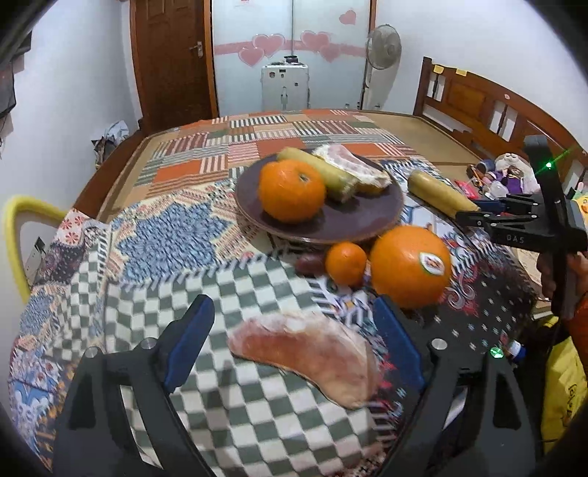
- distance camera to the peeled pomelo segment at (305, 356): 12.8 centimetres
- distance from camera to the dark plate at (368, 220): 22.7 centimetres
- farther one between the small mandarin at (346, 263) and the spot at pixel (285, 67): the spot at pixel (285, 67)
- direct distance the peeled pomelo segment at (305, 356)–the dark plate at (368, 220): 15.2 centimetres
- the spot at pixel (254, 219) distance from viewpoint: 20.8 centimetres
